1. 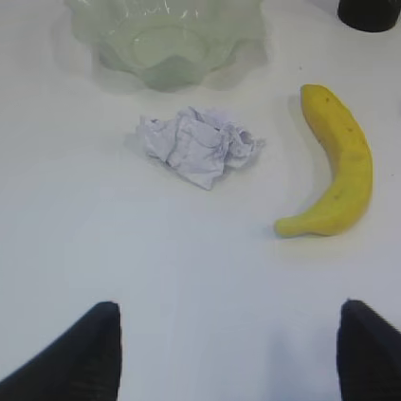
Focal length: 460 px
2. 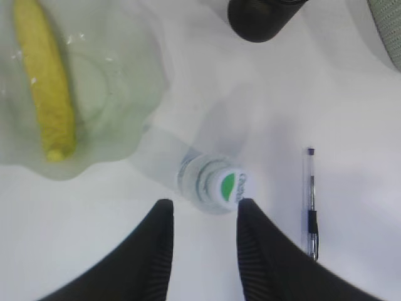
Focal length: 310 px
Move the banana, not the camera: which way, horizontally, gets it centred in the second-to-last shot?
left
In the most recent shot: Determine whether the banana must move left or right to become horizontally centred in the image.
right
